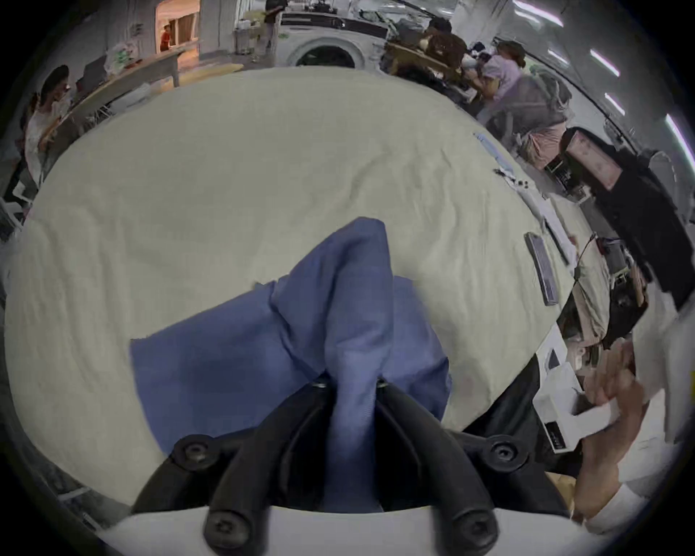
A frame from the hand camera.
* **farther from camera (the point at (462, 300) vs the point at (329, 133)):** the point at (329, 133)
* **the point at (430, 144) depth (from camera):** 35.5 cm
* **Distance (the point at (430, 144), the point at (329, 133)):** 22.2 cm
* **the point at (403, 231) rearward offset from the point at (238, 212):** 4.1 cm
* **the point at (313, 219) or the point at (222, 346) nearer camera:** the point at (222, 346)
